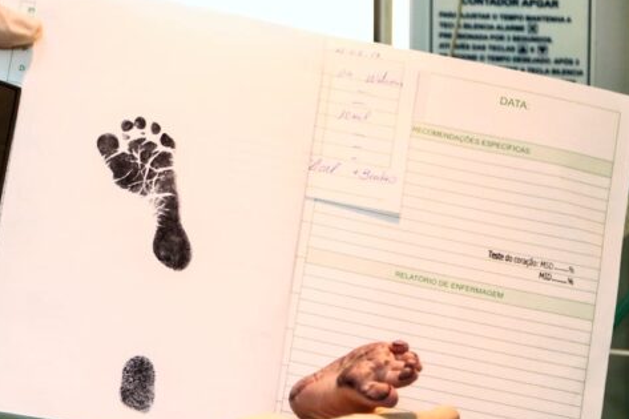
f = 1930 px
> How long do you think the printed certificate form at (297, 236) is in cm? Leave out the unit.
29.2
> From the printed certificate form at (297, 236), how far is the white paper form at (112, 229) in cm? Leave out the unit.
8.8
